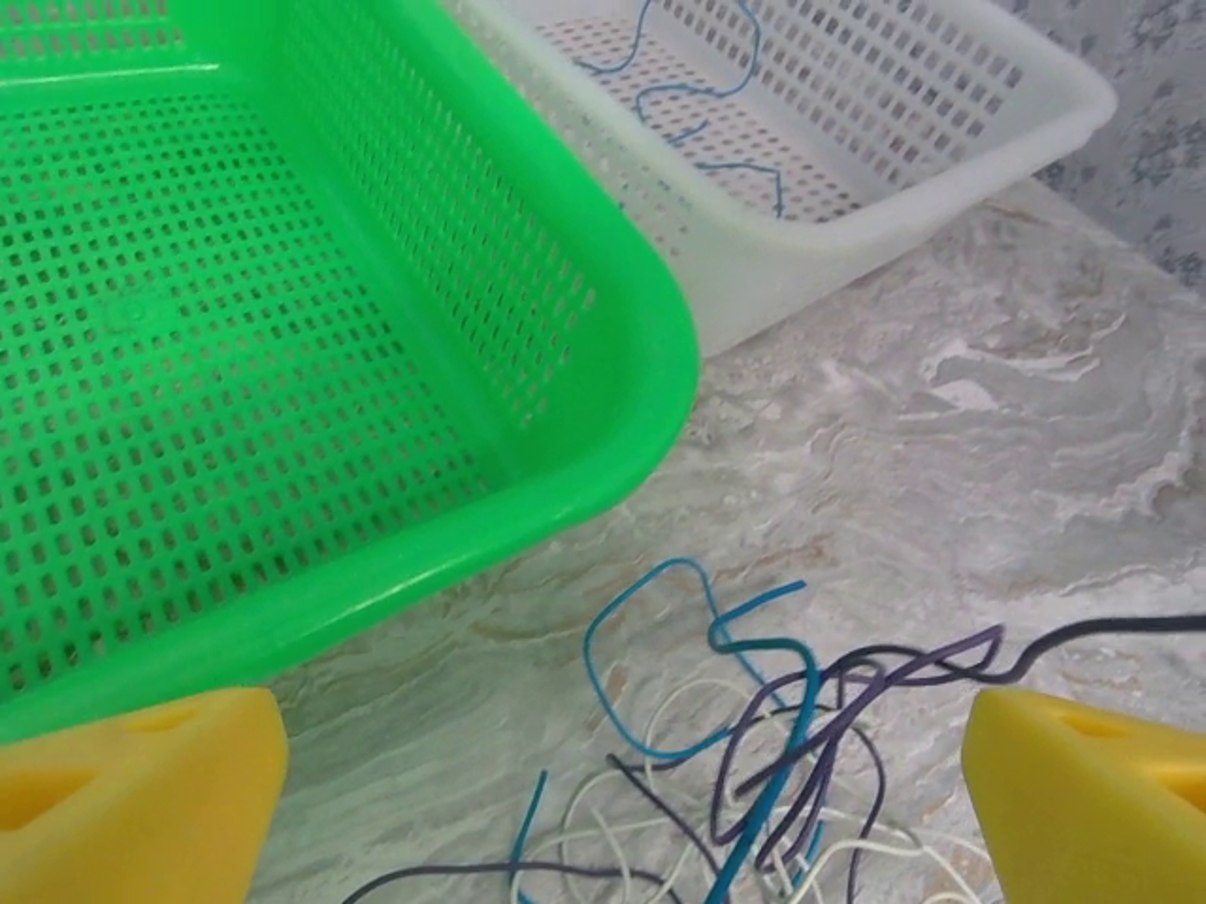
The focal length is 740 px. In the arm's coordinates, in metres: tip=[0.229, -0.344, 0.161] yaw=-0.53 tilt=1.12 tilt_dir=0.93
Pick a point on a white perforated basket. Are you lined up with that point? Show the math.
White perforated basket: at (890, 112)
Where the gripper would land if lowered straight down: (508, 885)
Offset right in the picture ≈ 0.172 m
Offset up in the picture ≈ 0.374 m
Picture right, in the arm's axes = (cos(yaw), sin(yaw)) = (cos(-0.53), sin(-0.53)) = (0.863, -0.506)
Picture up, in the arm's axes = (-sin(yaw), cos(yaw)) = (0.506, 0.863)
Move = offset right × picture right + offset up × picture up = 0.172 × (0.863, -0.506) + 0.374 × (0.506, 0.863) = (0.338, 0.236) m
New position = tip + move = (0.229, -0.344) + (0.338, 0.236) = (0.567, -0.108) m
Distance to move = √(0.338² + 0.236²) = 0.412 m
Lined up (within 0.02 m)? 0.412 ≥ 0.02, so no
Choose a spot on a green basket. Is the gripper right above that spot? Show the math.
Green basket: at (342, 339)
Where the gripper would land if lowered straight down: (508, 885)
Offset right in the picture ≈ -0.083 m
Offset up in the picture ≈ 0.184 m
Picture right, in the arm's axes = (cos(yaw), sin(yaw)) = (cos(-0.53), sin(-0.53)) = (0.863, -0.506)
Picture up, in the arm's axes = (-sin(yaw), cos(yaw)) = (0.506, 0.863)
Move = offset right × picture right + offset up × picture up = -0.083 × (0.863, -0.506) + 0.184 × (0.506, 0.863) = (0.021, 0.201) m
New position = tip + move = (0.229, -0.344) + (0.021, 0.201) = (0.250, -0.143) m
Distance to move = √(0.021² + 0.201²) = 0.202 m
Lined up (within 0.02 m)? 0.202 ≥ 0.02, so no
